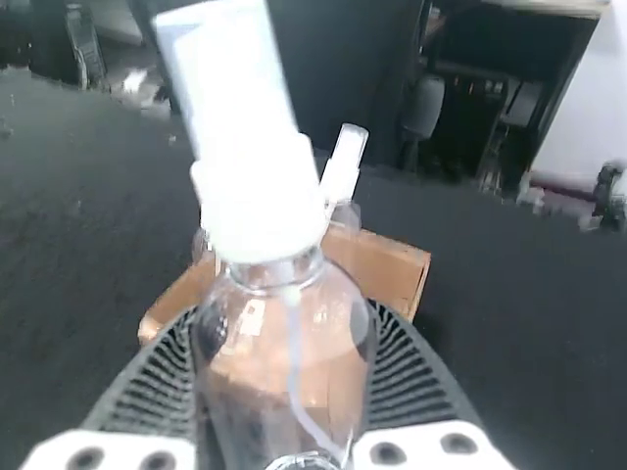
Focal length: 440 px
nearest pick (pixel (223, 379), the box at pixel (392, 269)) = pixel (223, 379)
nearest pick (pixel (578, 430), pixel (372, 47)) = pixel (578, 430)
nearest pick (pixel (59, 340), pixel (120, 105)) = pixel (59, 340)
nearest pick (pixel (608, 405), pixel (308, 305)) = pixel (308, 305)
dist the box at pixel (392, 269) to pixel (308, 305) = 0.268 m
